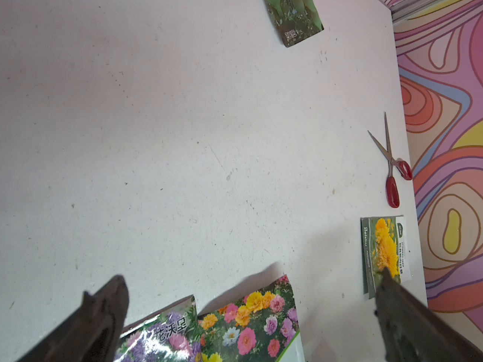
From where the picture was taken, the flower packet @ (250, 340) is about 24.0 centimeters away.
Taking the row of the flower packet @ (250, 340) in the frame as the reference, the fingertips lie above it.
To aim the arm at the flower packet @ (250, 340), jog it 0.3 centimeters right and 17.4 centimeters down.
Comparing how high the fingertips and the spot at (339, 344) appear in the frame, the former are higher.
